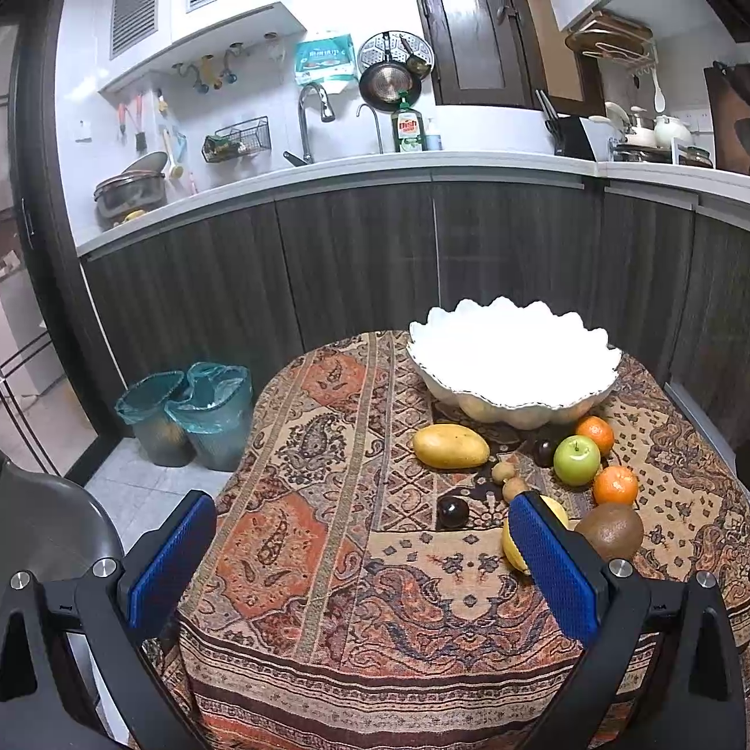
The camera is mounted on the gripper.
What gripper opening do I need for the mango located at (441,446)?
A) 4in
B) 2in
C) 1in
B
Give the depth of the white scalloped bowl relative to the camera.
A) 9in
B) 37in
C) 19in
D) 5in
C
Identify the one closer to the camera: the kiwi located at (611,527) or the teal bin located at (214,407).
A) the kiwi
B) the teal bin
A
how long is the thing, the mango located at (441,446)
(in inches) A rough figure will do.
3in.
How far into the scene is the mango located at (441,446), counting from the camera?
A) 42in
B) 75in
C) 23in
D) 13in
D
